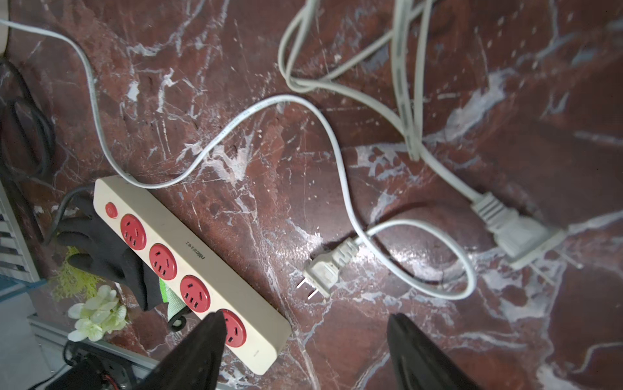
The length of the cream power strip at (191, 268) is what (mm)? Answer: 244 millimetres.
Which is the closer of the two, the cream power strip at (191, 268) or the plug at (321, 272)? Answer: The plug.
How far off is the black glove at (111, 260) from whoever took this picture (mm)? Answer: 290 millimetres.
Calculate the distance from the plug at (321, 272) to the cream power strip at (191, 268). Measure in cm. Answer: 12.3 centimetres.
